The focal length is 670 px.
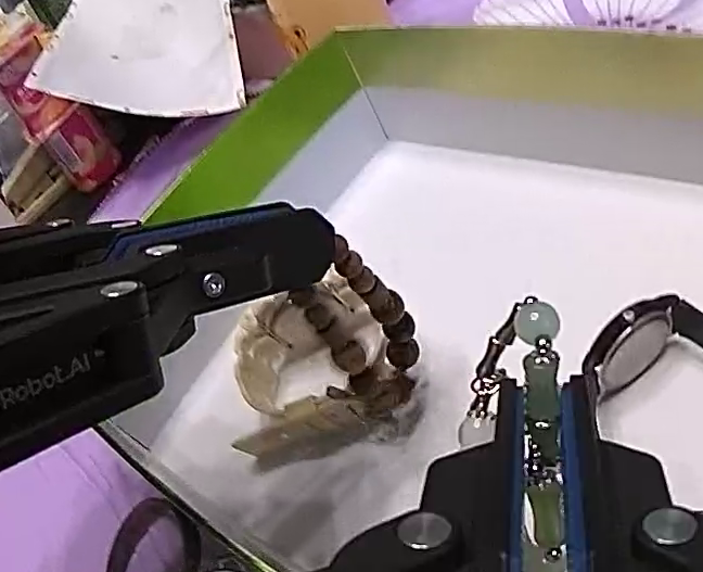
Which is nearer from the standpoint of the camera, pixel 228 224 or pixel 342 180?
pixel 228 224

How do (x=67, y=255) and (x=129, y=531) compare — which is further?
(x=129, y=531)

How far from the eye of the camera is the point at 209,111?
1.346 feet

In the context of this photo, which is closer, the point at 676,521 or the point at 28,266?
the point at 676,521

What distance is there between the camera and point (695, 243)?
22.3 cm

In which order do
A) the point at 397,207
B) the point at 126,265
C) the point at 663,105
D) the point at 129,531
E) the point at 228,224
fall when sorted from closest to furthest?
1. the point at 126,265
2. the point at 228,224
3. the point at 663,105
4. the point at 129,531
5. the point at 397,207

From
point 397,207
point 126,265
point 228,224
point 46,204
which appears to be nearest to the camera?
point 126,265

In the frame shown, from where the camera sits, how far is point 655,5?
0.34 m

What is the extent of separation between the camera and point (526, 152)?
0.945 ft

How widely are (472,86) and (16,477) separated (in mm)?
307

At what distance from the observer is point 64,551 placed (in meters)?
0.27

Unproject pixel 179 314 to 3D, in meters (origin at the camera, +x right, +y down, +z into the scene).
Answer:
(-0.035, 0.006, 0.132)

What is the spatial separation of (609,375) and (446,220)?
12.0 cm

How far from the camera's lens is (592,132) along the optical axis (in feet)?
0.83

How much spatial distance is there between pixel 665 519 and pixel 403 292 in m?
0.21

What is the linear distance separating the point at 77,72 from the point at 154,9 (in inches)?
3.75

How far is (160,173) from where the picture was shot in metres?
0.45

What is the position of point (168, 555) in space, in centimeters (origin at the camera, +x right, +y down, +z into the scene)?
(-7.8, 10.5, 24.5)

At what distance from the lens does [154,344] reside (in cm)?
11.3

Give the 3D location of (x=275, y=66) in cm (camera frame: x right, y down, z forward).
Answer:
(-5.9, -15.0, 45.1)

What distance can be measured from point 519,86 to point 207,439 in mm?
195

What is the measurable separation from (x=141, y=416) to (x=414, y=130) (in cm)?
18.8

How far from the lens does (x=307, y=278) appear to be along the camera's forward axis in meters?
0.17
